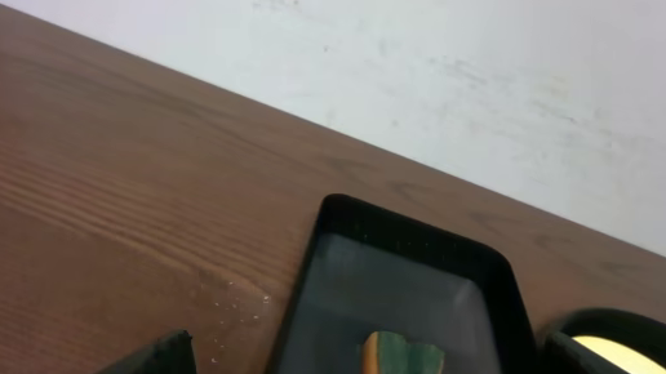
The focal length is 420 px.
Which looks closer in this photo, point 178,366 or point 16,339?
point 178,366

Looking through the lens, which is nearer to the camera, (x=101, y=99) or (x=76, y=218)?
(x=76, y=218)

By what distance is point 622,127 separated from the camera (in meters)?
0.545

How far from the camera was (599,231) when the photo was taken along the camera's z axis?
2.040 feet

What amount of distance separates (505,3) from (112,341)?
1.727 feet

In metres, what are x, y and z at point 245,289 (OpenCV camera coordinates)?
(-0.065, 0.077, 0.318)

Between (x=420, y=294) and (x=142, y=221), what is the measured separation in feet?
0.793

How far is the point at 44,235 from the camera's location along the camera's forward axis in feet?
1.009

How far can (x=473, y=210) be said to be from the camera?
1.778 feet

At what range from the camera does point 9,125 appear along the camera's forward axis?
39.9cm

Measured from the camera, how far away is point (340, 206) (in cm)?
38.7

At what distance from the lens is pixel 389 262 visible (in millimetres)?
395

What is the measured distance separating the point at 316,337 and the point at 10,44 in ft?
1.674

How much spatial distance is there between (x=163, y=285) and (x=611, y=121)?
1.895 ft

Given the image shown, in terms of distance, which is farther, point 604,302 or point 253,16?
point 253,16

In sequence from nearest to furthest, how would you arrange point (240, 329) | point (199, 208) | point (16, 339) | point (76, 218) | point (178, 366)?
point (178, 366)
point (16, 339)
point (240, 329)
point (76, 218)
point (199, 208)

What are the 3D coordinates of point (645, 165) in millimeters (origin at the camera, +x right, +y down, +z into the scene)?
(449, -31, 563)

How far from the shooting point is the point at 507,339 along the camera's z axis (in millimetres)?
333

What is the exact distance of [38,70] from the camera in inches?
19.51

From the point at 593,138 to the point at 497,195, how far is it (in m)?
0.151

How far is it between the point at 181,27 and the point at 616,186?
65.3 cm

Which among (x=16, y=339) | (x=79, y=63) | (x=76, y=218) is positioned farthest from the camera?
(x=79, y=63)

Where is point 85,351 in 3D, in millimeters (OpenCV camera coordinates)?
(-141, 94, 245)
